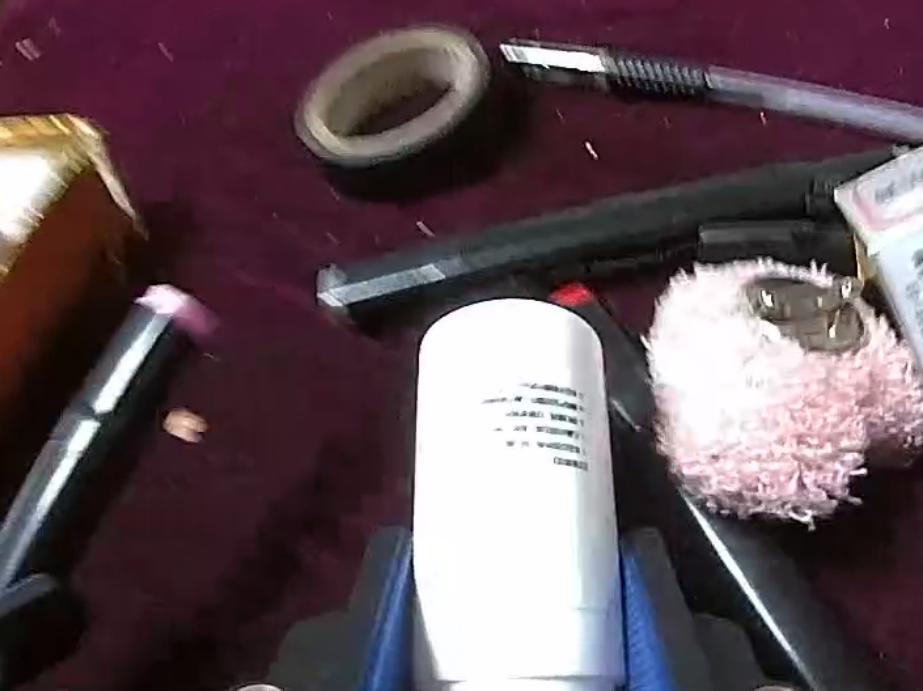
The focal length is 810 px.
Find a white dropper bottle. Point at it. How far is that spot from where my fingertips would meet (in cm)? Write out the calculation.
Where the fingertips would meet: pixel (521, 570), depth ≈ 12.9 cm
White dropper bottle: pixel (517, 573), depth ≈ 10.0 cm
Ahead = object depth - fingertip depth = 10.0 - 12.9 = -2.9 cm
Right of the fingertips ≈ -0.1 cm
Down from the fingertips ≈ -0.8 cm
Straight-line distance = √(ahead² + right² + down²) = √((-2.9)² + (-0.1)² + (-0.8)²) = 3.0 cm
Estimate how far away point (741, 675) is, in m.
0.09
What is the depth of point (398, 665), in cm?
9.4
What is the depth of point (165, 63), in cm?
30.1
